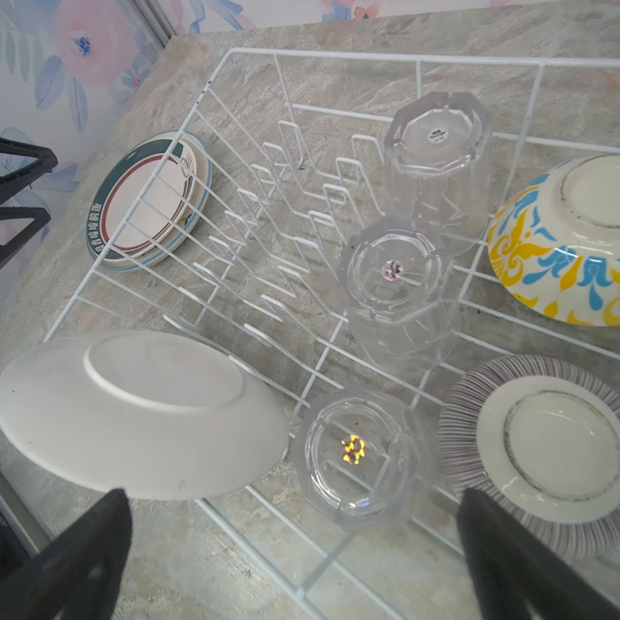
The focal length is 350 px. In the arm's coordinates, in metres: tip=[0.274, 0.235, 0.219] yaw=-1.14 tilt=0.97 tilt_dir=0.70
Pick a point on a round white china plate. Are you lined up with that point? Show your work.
Round white china plate: at (137, 412)
Where the gripper would land if lowered vertically: (359, 499)
Gap right in the picture ≈ -0.119 m
Gap up in the picture ≈ 0.044 m
Picture right, in the arm's axes = (cos(yaw), sin(yaw)) = (cos(-1.14), sin(-1.14)) = (0.418, -0.909)
Picture up, in the arm's axes = (-sin(yaw), cos(yaw)) = (0.909, 0.418)
Move = gap right · picture right + gap up · picture up = -0.119 · (0.418, -0.909) + 0.044 · (0.909, 0.418) = (-0.010, 0.127) m
New position = tip + move = (0.274, 0.235) + (-0.010, 0.127) = (0.264, 0.362) m
Length of the move = √((-0.010)² + 0.127²) = 0.127 m
Lined up (within 0.02 m)? 0.127 ≥ 0.02, so no
